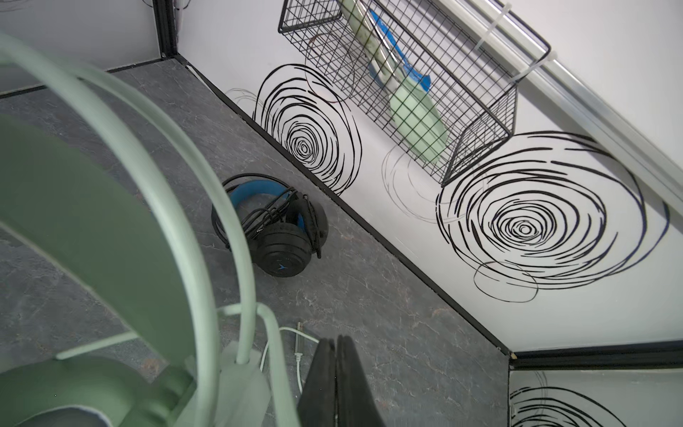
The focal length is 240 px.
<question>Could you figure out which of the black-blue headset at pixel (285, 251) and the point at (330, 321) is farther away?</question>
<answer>The farther one is the point at (330, 321).</answer>
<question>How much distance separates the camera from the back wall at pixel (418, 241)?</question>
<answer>Somewhere near 59.7 centimetres.</answer>
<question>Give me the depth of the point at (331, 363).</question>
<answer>Depth: 7.6 centimetres.</answer>
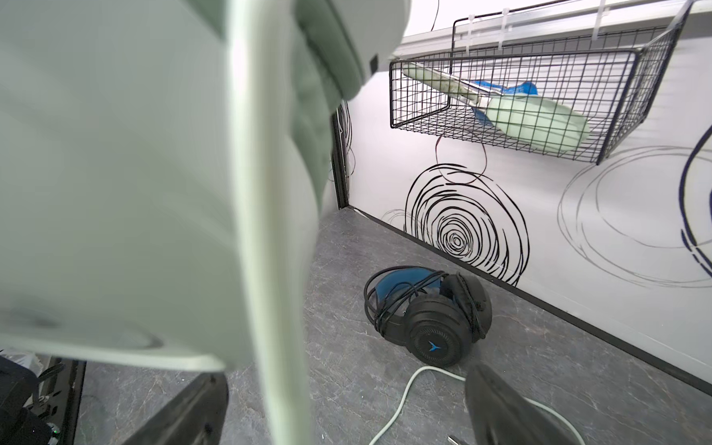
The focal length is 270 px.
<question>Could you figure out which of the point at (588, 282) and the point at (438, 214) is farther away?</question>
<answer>The farther one is the point at (438, 214).</answer>
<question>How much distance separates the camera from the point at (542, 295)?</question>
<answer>Somewhere near 53.1 centimetres.</answer>
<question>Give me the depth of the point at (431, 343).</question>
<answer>Depth: 38.8 centimetres.</answer>
